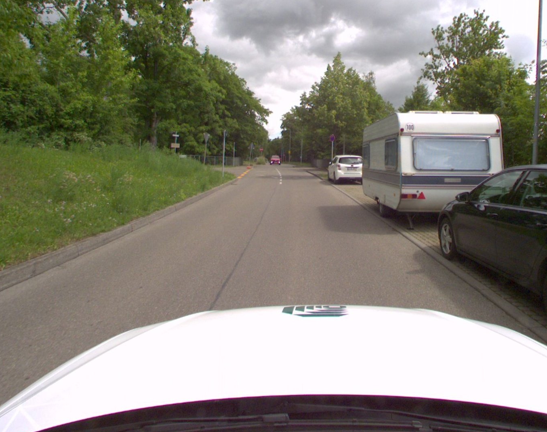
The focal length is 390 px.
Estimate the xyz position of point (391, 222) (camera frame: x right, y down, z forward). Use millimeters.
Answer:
(2745, 142, 8910)

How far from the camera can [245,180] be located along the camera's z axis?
25.6 m

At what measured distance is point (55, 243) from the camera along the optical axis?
6455 millimetres

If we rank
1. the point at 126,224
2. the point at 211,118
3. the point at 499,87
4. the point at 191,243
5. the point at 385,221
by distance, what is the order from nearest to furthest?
the point at 191,243 → the point at 126,224 → the point at 385,221 → the point at 499,87 → the point at 211,118

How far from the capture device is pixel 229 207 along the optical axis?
40.8 ft

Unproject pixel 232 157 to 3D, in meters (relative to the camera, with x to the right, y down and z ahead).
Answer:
(-4.62, -6.86, 46.16)

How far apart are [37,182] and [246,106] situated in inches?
1892

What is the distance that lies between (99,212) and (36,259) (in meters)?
2.89

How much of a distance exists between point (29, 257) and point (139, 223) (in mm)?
3385

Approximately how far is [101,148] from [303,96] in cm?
1478

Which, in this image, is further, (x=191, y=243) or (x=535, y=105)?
(x=535, y=105)

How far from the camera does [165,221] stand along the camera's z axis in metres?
9.79

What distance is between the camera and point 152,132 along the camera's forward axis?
2699 cm

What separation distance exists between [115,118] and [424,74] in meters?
39.0

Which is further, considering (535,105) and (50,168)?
(50,168)

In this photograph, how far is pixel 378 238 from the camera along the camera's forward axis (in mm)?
7414

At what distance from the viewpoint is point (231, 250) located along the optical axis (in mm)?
6850

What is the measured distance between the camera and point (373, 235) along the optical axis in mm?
7850

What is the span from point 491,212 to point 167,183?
1270 cm

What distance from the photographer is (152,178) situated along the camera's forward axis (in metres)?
15.5

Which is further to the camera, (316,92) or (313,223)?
(316,92)

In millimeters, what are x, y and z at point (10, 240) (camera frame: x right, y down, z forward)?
(-3658, 289, 5986)

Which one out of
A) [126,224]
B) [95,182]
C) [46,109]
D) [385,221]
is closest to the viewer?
[126,224]
